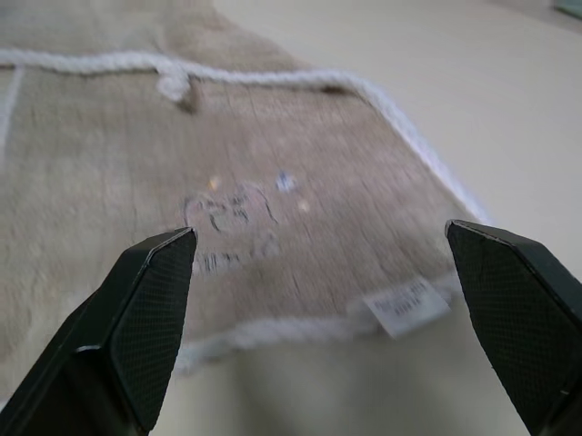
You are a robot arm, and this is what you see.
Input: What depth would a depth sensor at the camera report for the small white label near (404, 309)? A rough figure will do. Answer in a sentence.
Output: From the viewpoint of this photo, the small white label near (404, 309) is 14 cm away.
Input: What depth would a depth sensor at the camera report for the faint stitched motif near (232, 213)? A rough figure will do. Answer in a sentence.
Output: From the viewpoint of this photo, the faint stitched motif near (232, 213) is 16 cm away.
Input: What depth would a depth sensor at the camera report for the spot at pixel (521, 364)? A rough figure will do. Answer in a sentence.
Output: From the viewpoint of this photo, the spot at pixel (521, 364) is 7 cm away.
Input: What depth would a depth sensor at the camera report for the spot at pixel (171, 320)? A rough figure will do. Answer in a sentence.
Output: From the viewpoint of this photo, the spot at pixel (171, 320) is 8 cm away.
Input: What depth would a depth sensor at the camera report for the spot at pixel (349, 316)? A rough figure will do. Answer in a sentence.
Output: From the viewpoint of this photo, the spot at pixel (349, 316) is 13 cm away.
